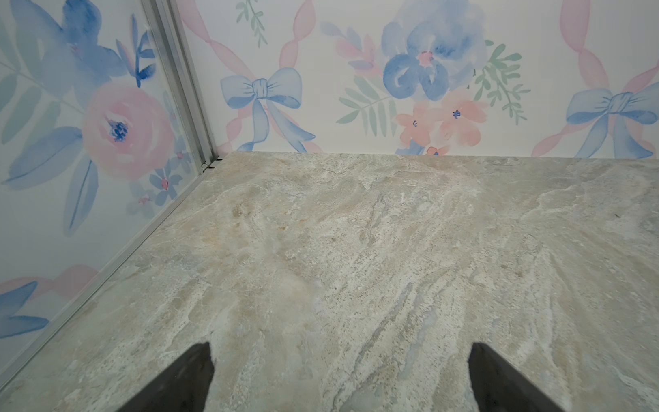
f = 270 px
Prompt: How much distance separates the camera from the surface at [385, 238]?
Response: 30.5 cm.

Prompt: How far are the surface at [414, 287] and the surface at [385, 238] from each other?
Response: 6.7 cm.

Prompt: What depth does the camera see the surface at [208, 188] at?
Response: 40.6 cm.

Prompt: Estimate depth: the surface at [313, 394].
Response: 18.9 cm.

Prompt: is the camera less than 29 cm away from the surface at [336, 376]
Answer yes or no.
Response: Yes.

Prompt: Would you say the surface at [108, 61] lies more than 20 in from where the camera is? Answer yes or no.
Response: No.

